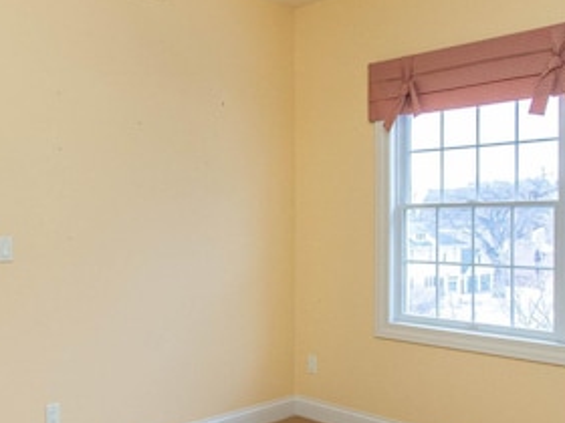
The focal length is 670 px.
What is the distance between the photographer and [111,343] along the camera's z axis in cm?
351

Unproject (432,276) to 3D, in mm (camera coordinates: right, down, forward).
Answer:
(868, 393, 4028)

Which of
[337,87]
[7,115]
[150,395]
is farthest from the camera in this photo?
[337,87]

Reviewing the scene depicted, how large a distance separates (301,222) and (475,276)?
1265mm

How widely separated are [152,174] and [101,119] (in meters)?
0.43

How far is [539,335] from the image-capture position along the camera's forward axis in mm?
3566

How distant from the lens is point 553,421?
342 centimetres

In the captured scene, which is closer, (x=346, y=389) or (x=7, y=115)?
(x=7, y=115)

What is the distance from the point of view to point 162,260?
149 inches

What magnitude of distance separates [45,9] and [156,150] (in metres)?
0.93

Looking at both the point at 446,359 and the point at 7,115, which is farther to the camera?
the point at 446,359

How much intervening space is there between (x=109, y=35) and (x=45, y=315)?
1.50 m

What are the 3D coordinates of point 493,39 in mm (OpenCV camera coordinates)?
(1083, -888, 3701)

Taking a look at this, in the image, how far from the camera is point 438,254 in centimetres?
401

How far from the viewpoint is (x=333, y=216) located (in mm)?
4438

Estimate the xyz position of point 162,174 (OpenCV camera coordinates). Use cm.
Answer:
(-69, -21, 381)

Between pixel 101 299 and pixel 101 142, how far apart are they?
2.71ft

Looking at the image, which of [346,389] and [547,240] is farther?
[346,389]

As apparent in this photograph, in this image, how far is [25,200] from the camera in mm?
3147

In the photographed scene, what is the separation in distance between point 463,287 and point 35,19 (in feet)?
8.79

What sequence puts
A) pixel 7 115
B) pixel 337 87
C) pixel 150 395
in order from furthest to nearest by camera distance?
pixel 337 87 > pixel 150 395 > pixel 7 115

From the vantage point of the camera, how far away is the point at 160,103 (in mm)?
3806

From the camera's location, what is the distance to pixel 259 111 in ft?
14.5
